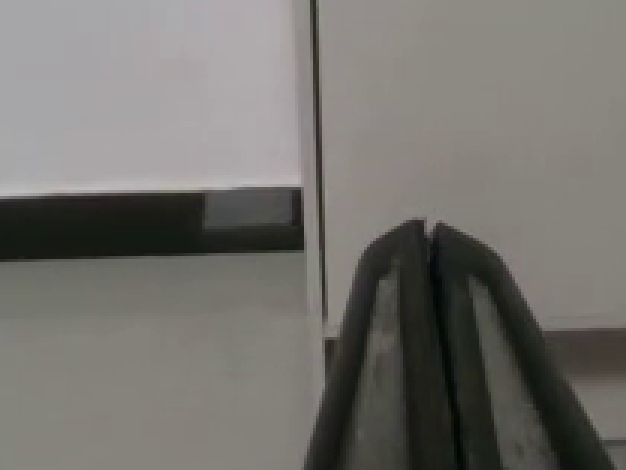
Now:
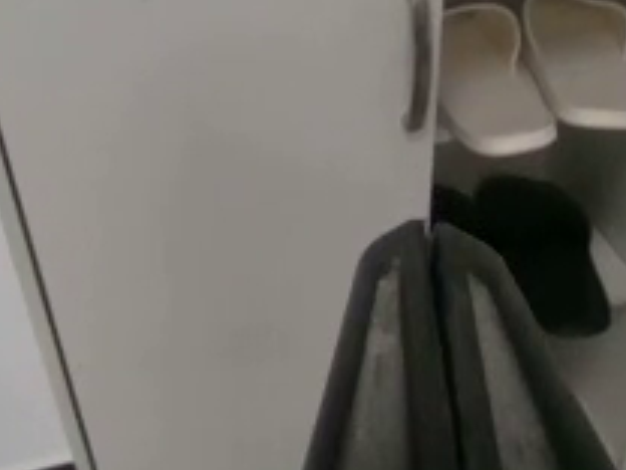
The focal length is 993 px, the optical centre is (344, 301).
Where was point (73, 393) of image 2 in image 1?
out of view
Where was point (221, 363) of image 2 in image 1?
out of view
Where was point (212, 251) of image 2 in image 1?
out of view
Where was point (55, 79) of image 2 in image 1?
out of view
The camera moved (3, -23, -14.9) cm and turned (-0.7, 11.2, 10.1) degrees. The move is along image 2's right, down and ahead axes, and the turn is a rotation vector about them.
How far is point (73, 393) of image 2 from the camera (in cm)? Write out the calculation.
In image 1: out of view, so can't triangulate
Depth by eye ~ 54.1 cm
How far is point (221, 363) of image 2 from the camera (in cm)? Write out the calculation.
In image 1: out of view, so can't triangulate
Depth by eye ~ 56.7 cm
